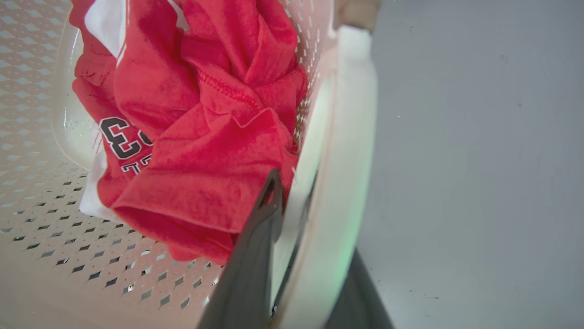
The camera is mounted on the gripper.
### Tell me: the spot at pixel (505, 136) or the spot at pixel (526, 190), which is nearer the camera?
the spot at pixel (526, 190)

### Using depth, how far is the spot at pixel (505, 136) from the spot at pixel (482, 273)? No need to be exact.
312 mm

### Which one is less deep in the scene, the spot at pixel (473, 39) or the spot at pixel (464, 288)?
the spot at pixel (464, 288)

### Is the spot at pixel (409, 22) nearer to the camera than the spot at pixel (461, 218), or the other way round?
the spot at pixel (461, 218)

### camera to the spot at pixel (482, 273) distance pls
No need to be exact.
328 mm

